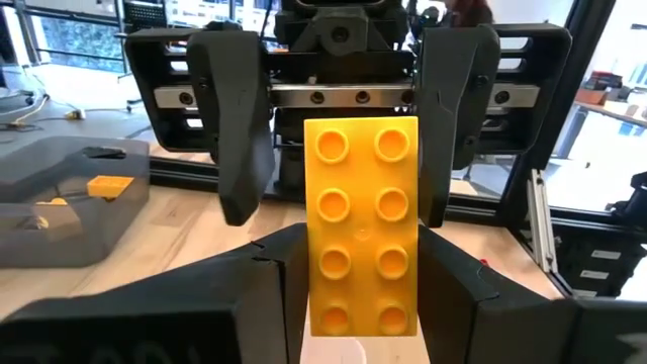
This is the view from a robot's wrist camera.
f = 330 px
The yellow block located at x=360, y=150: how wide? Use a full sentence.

The estimated width of the yellow block located at x=360, y=150 is 3.2 centimetres.

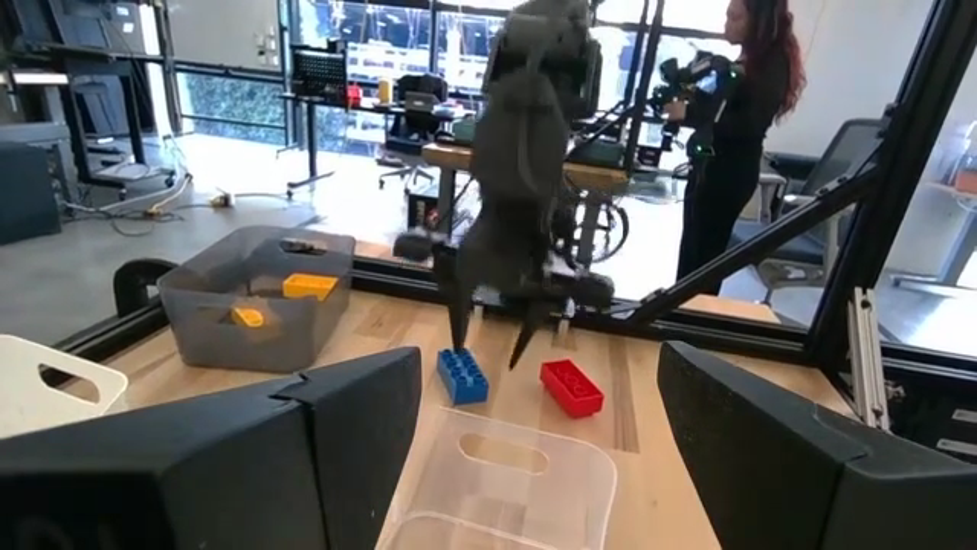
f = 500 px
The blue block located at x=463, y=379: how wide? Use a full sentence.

The estimated width of the blue block located at x=463, y=379 is 3.4 centimetres.

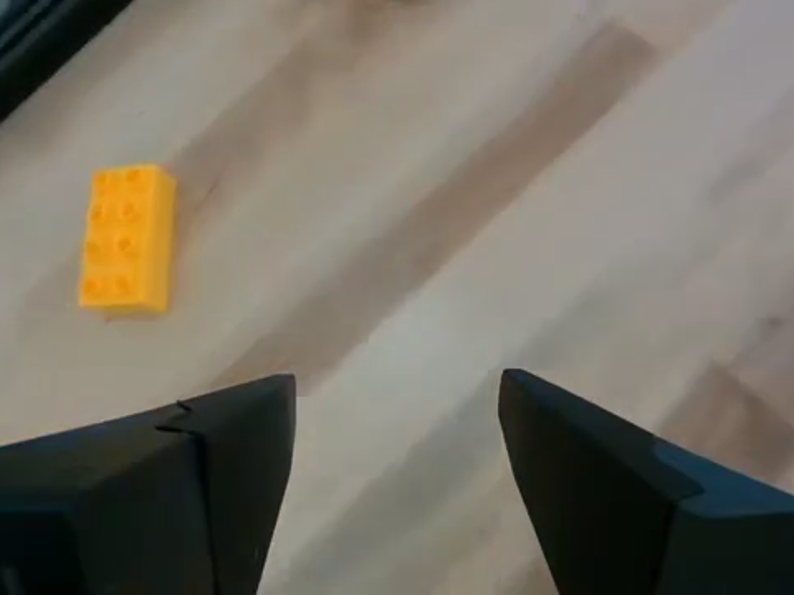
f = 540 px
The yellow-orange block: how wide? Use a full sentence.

The estimated width of the yellow-orange block is 3.9 centimetres.

